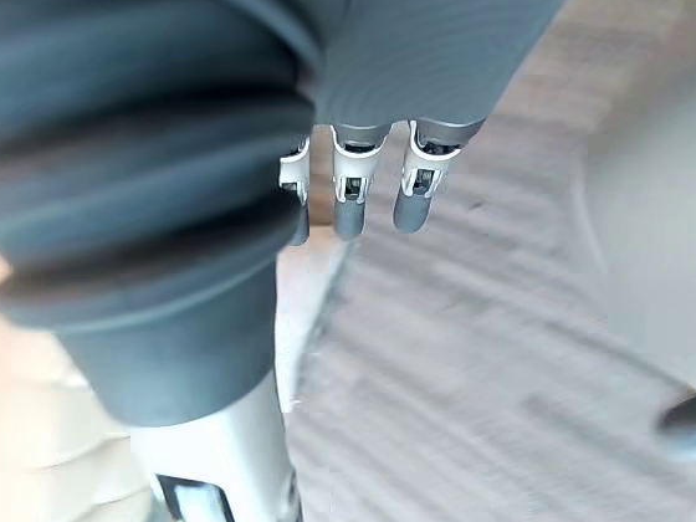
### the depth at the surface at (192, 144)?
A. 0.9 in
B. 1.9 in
B

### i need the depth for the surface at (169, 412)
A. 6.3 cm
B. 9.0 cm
A

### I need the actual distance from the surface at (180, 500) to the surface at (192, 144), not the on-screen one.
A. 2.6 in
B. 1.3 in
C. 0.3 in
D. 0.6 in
A

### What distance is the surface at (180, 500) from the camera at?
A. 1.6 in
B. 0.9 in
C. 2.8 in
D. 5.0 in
C

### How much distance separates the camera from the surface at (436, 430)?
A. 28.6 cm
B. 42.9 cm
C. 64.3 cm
C

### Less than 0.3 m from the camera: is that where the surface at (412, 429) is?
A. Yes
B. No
B

